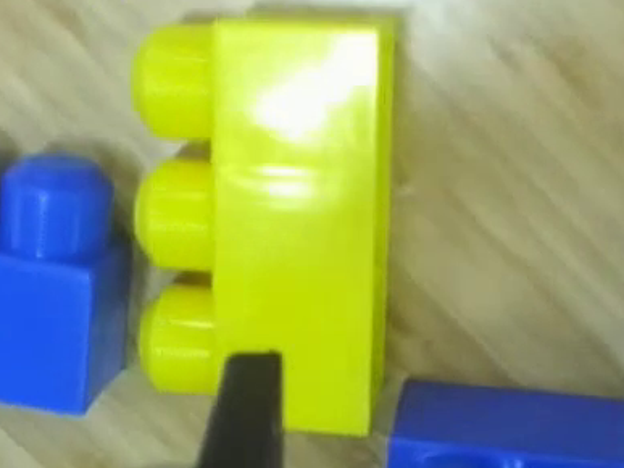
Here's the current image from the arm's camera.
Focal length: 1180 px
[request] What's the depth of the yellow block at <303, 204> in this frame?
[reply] 26.2 cm
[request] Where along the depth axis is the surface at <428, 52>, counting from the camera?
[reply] 28.1 cm
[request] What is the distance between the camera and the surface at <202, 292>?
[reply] 28.5 cm
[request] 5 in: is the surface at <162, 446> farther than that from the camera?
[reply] yes
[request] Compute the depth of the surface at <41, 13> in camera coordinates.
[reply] 29.6 cm
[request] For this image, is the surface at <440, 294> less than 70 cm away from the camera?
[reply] yes
